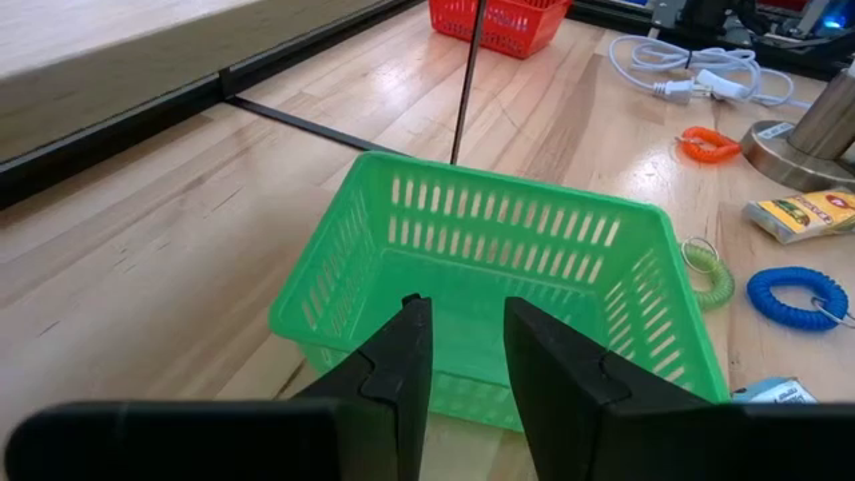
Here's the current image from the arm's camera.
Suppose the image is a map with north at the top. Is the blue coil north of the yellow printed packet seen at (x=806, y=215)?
No
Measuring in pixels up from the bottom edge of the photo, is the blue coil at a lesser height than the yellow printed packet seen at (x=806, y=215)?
Yes
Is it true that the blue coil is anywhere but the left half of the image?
Yes
